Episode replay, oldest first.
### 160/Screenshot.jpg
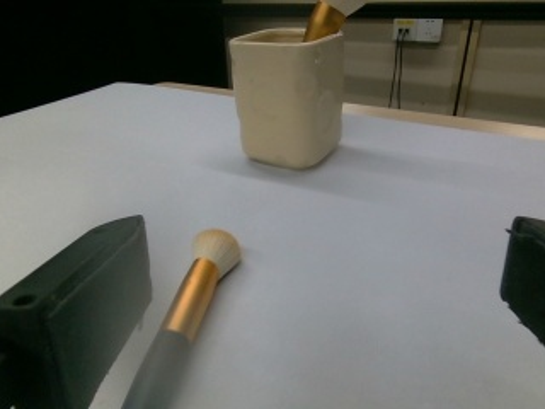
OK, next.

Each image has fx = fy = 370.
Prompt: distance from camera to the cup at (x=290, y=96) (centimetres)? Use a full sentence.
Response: The range from the camera to the cup at (x=290, y=96) is 29.5 centimetres.

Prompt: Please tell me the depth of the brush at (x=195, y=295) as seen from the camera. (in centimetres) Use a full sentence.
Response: From where the picture was taken, the brush at (x=195, y=295) is about 19.0 centimetres away.

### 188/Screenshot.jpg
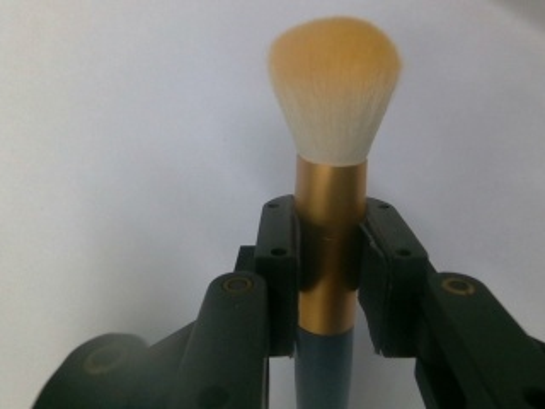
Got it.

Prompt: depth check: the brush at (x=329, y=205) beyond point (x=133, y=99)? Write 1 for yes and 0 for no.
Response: 0

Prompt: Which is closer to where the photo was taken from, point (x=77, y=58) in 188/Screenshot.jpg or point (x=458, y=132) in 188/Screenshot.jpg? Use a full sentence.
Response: Comparing how far point (x=77, y=58) in 188/Screenshot.jpg and point (x=458, y=132) in 188/Screenshot.jpg are from the camera, the nearer is point (x=458, y=132) in 188/Screenshot.jpg.

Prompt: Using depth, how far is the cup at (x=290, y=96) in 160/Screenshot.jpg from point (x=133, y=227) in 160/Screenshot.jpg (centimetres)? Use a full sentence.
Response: The real-world distance between the cup at (x=290, y=96) in 160/Screenshot.jpg and point (x=133, y=227) in 160/Screenshot.jpg is approximately 23.5 centimetres.

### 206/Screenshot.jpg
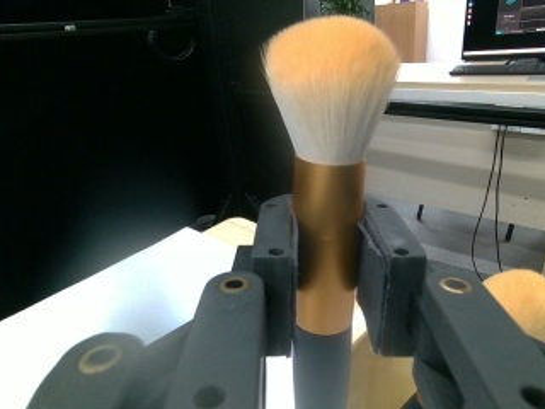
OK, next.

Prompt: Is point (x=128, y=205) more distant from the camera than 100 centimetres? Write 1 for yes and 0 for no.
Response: 1

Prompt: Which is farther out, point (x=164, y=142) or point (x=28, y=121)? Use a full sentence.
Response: Of point (x=164, y=142) and point (x=28, y=121), the more distant from the viewpoint is point (x=164, y=142).

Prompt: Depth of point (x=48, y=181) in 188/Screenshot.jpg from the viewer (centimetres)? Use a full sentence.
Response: By my estimate, point (x=48, y=181) in 188/Screenshot.jpg is 18.7 centimetres from the camera.

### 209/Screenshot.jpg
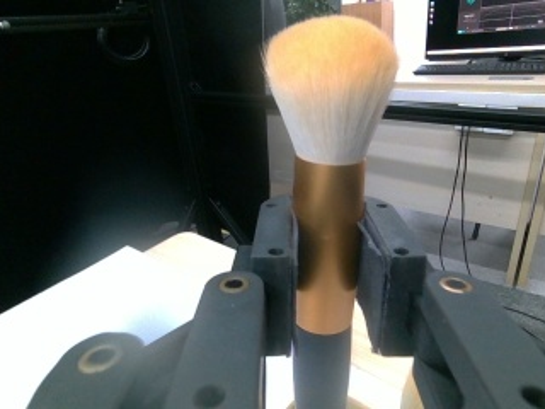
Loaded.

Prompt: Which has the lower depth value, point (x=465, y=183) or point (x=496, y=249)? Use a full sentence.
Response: Of point (x=465, y=183) and point (x=496, y=249), nearest the camera position is point (x=465, y=183).

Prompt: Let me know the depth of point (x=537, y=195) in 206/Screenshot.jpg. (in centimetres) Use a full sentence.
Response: Relative to the camera, point (x=537, y=195) in 206/Screenshot.jpg sits at a depth of 120.6 centimetres.

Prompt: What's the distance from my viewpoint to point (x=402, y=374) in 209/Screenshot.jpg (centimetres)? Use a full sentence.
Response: The photo places point (x=402, y=374) in 209/Screenshot.jpg at a depth of 32.9 centimetres.

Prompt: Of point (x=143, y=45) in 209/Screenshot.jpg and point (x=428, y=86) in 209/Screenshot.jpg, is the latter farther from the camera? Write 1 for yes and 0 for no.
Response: 0

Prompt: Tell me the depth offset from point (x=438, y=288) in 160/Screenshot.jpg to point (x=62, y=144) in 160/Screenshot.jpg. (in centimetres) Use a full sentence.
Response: From the viewpoint, point (x=62, y=144) in 160/Screenshot.jpg is farther than point (x=438, y=288) in 160/Screenshot.jpg by approximately 23.8 centimetres.

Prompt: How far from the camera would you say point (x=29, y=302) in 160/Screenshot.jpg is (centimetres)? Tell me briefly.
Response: The camera depth at point (x=29, y=302) in 160/Screenshot.jpg is 6.1 centimetres.

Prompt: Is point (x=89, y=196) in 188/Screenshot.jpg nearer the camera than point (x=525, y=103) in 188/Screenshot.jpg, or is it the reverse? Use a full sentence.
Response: Of point (x=89, y=196) in 188/Screenshot.jpg and point (x=525, y=103) in 188/Screenshot.jpg, nearest the camera position is point (x=525, y=103) in 188/Screenshot.jpg.

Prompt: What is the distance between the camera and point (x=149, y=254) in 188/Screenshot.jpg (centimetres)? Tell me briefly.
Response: From the lens, point (x=149, y=254) in 188/Screenshot.jpg is about 17.5 centimetres away.

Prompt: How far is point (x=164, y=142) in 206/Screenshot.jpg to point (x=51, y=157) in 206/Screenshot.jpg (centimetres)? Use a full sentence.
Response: The Euclidean distance from point (x=164, y=142) in 206/Screenshot.jpg to point (x=51, y=157) in 206/Screenshot.jpg measures 39.4 centimetres.

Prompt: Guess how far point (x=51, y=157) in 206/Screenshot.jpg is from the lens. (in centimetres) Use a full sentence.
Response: Point (x=51, y=157) in 206/Screenshot.jpg has a depth from the camera of 122.0 centimetres.

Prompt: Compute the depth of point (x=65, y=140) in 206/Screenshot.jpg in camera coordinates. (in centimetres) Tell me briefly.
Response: Measured from the camera, point (x=65, y=140) in 206/Screenshot.jpg is 123.5 centimetres away.

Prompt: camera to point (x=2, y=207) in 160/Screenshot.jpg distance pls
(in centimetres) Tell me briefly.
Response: Measured from the camera, point (x=2, y=207) in 160/Screenshot.jpg is 32.1 centimetres away.

